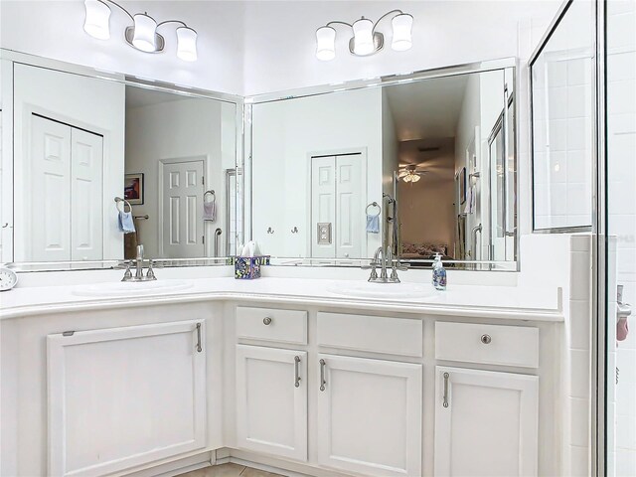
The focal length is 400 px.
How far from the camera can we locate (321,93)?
2.21 metres

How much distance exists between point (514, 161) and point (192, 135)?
1.67 m

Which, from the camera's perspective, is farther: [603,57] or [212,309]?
[212,309]

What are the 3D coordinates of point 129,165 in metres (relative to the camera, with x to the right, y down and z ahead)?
(-0.98, -0.38, 2.06)

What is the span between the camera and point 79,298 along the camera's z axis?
150 cm

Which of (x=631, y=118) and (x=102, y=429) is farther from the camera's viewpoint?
(x=102, y=429)

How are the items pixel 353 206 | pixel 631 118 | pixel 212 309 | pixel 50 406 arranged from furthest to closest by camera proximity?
pixel 353 206 → pixel 212 309 → pixel 50 406 → pixel 631 118

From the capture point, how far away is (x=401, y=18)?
2002 mm

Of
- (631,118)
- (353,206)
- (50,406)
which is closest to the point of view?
(631,118)

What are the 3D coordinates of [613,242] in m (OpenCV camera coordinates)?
(0.86, 0.01, 1.15)

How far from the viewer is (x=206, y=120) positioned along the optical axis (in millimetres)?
2264

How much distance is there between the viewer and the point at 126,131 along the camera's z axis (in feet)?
6.75

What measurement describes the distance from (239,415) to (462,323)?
1.00 metres

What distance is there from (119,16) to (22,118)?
727mm

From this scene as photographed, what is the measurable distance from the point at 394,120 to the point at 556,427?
149 centimetres

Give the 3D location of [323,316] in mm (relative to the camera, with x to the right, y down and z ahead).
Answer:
(21, 305, 1550)

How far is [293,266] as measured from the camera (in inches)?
88.6

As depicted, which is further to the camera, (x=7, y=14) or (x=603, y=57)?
(x=7, y=14)

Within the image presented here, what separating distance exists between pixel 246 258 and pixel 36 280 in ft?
3.18

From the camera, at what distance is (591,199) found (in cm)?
124

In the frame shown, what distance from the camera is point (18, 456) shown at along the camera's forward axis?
1342mm

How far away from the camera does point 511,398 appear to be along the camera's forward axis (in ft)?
4.31

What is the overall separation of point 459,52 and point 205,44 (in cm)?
140
